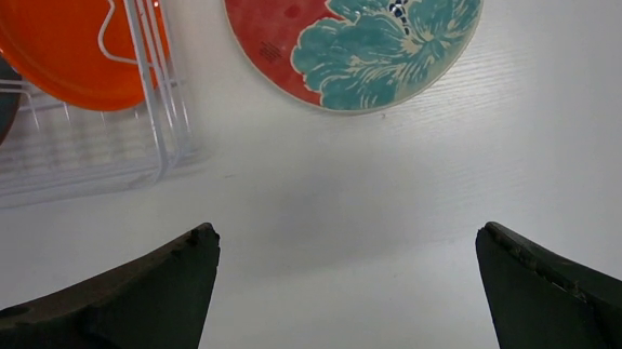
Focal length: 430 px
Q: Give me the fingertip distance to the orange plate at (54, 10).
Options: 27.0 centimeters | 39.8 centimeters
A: 27.0 centimeters
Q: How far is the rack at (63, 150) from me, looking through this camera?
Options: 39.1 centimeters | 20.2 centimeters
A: 39.1 centimeters
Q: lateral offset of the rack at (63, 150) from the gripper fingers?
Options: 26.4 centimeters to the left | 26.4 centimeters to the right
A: 26.4 centimeters to the left
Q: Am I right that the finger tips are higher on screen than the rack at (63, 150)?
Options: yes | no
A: no
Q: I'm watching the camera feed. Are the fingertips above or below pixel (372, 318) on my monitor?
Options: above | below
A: above
